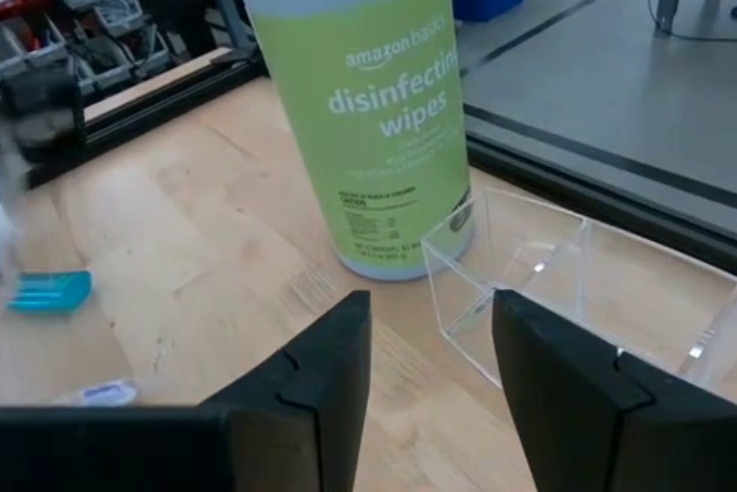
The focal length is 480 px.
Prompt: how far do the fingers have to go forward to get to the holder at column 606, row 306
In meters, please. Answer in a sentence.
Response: The holder at column 606, row 306 lies ahead of the gripper tips, along the gripper axis, by 0.157 m.

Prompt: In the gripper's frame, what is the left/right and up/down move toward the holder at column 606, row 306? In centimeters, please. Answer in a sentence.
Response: The in-plane displacement from the gripper axis to the holder at column 606, row 306 amounts to 12.2 cm right and 9.1 cm down.

